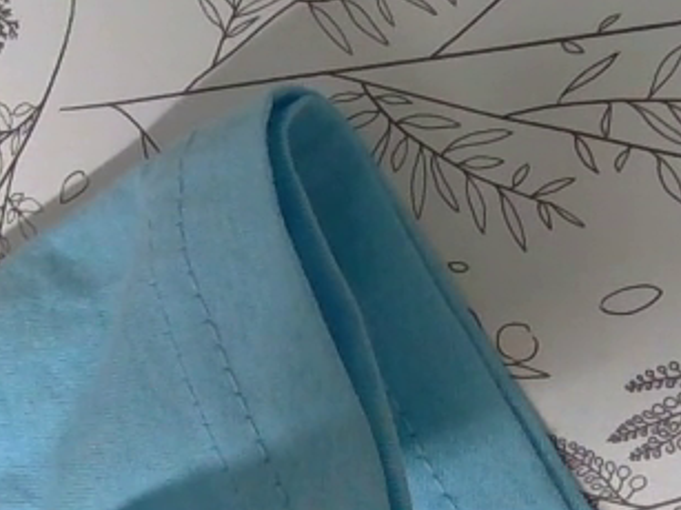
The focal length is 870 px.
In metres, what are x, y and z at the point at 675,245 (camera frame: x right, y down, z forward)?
(0.045, -0.001, 0.123)

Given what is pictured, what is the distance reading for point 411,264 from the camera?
128 millimetres

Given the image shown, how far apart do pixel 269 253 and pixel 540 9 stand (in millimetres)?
51

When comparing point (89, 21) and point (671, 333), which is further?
point (89, 21)

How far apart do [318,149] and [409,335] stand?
0.030 m

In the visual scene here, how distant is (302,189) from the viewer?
4.76 inches

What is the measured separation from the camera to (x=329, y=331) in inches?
4.54

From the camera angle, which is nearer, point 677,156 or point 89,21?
point 677,156

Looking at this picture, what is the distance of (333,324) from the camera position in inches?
4.65

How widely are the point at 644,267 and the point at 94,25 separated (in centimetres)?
9.5

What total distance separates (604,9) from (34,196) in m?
0.097

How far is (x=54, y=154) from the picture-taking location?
0.488 feet

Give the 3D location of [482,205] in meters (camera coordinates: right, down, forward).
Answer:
(0.020, -0.007, 0.129)

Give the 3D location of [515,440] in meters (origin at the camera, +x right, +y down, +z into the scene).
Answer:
(0.025, 0.027, 0.127)

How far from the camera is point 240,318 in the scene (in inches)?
4.60

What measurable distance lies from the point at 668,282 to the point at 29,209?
105 mm

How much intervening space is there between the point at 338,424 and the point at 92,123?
0.070 meters

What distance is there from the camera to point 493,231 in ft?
0.424

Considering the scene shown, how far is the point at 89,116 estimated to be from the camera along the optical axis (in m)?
0.146

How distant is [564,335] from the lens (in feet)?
0.418
